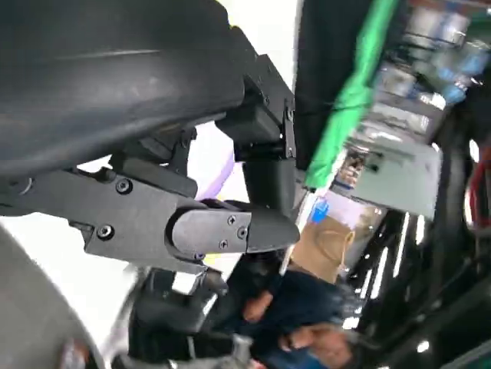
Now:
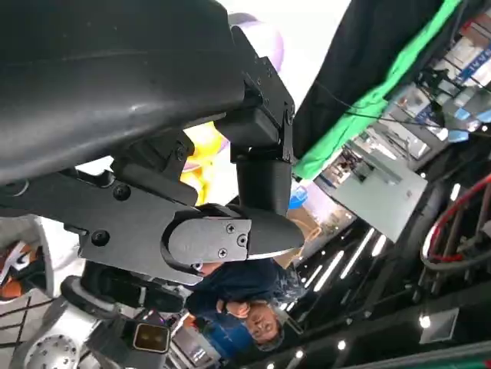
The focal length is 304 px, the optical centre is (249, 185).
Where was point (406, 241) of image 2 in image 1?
[445, 215]
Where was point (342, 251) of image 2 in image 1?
[386, 248]
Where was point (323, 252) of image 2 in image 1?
[367, 256]
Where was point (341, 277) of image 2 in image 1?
[394, 275]
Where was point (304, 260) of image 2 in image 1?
[351, 271]
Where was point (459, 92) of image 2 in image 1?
[434, 54]
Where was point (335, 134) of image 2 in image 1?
[331, 133]
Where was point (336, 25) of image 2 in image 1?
[291, 34]
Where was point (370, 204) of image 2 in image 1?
[393, 190]
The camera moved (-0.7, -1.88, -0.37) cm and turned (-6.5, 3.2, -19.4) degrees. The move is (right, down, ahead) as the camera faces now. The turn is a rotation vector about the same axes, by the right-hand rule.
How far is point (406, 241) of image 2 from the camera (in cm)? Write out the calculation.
In image 1: (445, 215)
Lens distortion: small
With the camera's turn undone = (445, 215) rotated by (6.5, -3.2, 19.4) degrees = (405, 238)
Disparity in y = 238 - 241 = -3 px, too small to triangulate
Depth ≈ 422.0 cm
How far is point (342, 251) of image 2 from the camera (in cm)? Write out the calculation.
In image 1: (386, 248)
Lens distortion: small
With the camera's turn undone = (386, 248) rotated by (6.5, -3.2, 19.4) degrees = (342, 249)
Disparity in y = 249 - 251 = -2 px, too small to triangulate
Depth ≈ 501.4 cm
